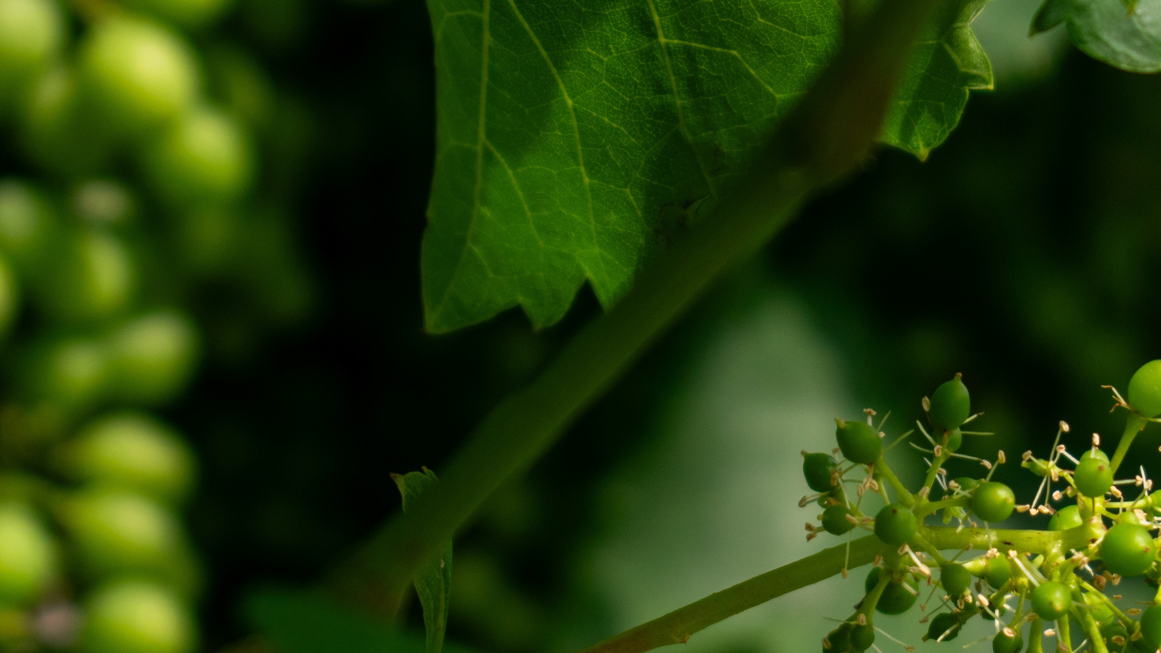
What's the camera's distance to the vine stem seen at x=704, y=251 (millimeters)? Roughly 160 mm.
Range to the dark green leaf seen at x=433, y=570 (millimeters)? It's about 179 mm away.
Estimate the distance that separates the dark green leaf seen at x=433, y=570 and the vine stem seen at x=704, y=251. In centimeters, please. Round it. 4 cm
